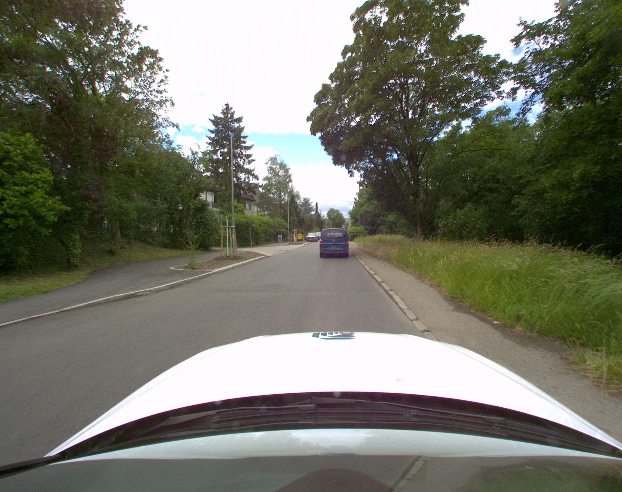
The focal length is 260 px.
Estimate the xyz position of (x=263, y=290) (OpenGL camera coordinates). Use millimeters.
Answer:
(-1270, -1175, -7289)

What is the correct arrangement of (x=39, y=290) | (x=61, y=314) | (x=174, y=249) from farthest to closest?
1. (x=174, y=249)
2. (x=39, y=290)
3. (x=61, y=314)

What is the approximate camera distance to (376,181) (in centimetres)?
1950

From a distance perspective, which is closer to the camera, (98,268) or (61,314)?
(61,314)

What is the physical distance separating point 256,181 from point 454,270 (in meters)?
44.9

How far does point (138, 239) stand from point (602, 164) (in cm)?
2322

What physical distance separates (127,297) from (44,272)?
5871 millimetres

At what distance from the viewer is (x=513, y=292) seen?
173 inches

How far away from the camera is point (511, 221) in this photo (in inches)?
709

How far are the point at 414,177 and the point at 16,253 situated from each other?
65.7 ft

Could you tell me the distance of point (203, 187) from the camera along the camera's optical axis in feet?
66.9

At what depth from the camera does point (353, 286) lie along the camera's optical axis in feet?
24.3

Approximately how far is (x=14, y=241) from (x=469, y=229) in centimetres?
2452

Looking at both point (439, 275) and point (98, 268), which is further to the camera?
point (98, 268)

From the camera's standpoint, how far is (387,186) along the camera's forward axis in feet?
64.2

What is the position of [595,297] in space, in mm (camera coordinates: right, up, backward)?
(3945, -707, -3373)

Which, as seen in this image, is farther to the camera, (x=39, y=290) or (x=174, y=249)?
(x=174, y=249)

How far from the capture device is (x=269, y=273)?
33.6 feet

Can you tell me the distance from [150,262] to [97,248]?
2544mm

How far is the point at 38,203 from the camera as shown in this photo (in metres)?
8.35

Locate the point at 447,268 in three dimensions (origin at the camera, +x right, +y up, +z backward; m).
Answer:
(3.63, -0.58, -6.68)

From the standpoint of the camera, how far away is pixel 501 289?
4781 millimetres

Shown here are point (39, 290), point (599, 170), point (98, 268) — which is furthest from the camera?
point (98, 268)
